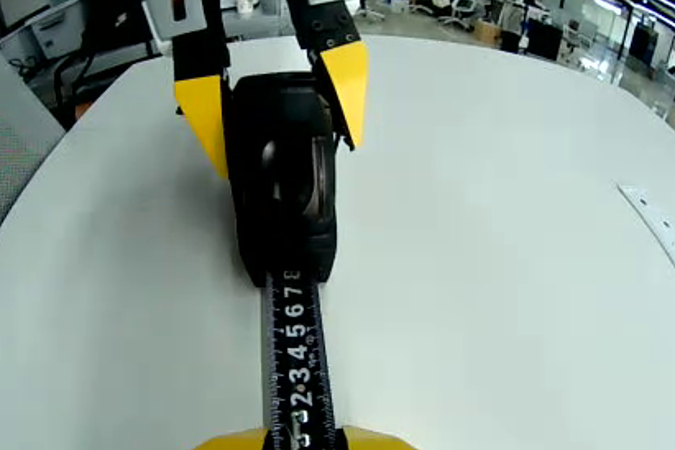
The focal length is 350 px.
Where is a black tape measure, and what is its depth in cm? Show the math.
Pixel: (298, 363)
Edge pixels: (267, 367), (326, 361)
Apparent span = sqrt((326 - 267)^2 + (367 - 361)^2) = 59 px
Physical span ≈ 2.3 cm
Depth = focal length * physical span / apparent span = 350 * 2.3 / 59 = 13.6 cm
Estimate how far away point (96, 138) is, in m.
0.300
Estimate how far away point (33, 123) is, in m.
0.295
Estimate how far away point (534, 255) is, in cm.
17.5
